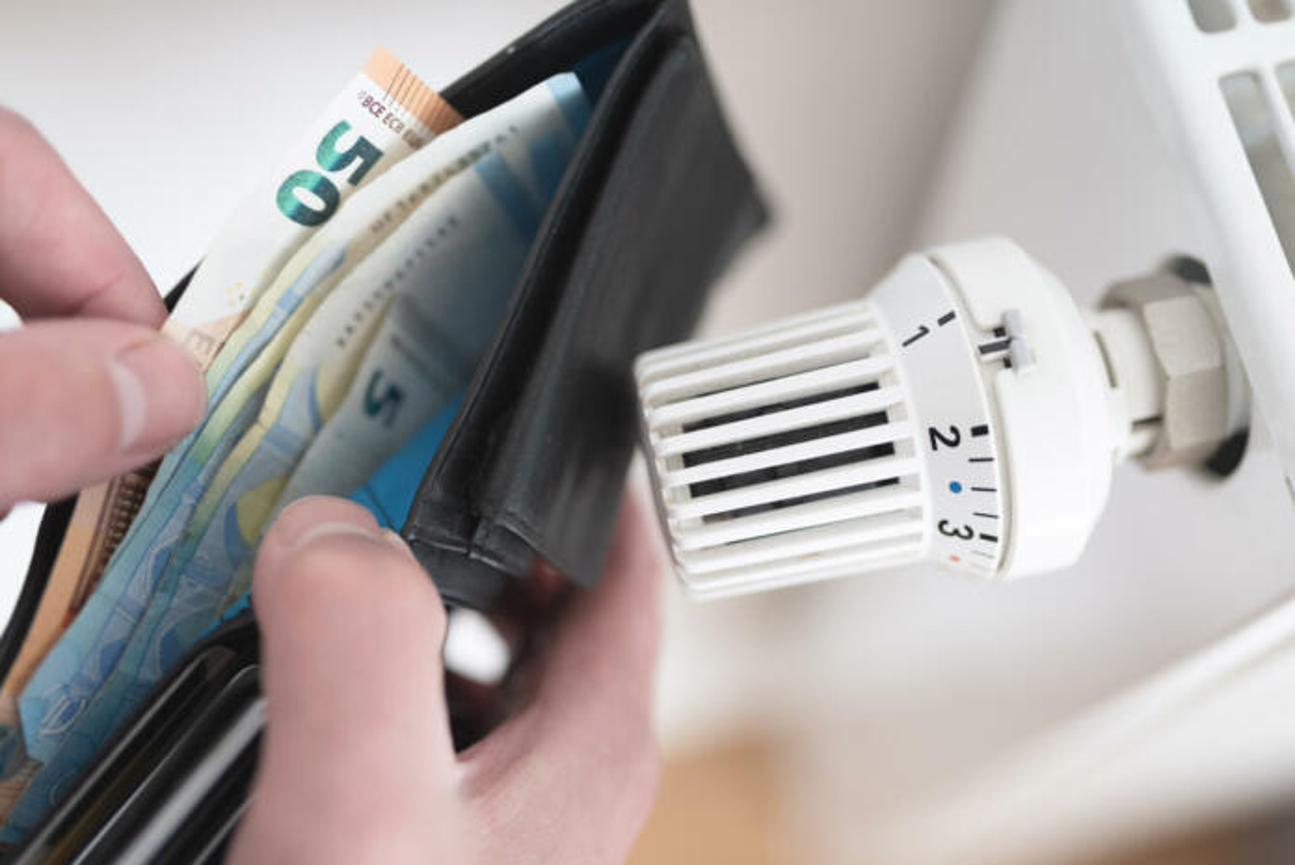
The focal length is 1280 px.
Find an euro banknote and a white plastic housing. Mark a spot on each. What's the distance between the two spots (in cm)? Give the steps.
Euro banknote: pixel (240, 278), depth ~ 20.2 cm
White plastic housing: pixel (890, 432), depth ~ 20.3 cm
Gap across the image ~ 10.6 cm
Depth gap = 20.3 - 20.2 = 0.1 cm
Straight-line distance = sqrt(gap across the image**2 + depth gap**2) = sqrt(10.6**2 + 0.1**2) = 10.6 cm
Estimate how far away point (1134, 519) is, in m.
0.256
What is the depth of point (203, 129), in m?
0.231
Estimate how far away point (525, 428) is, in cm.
20.2
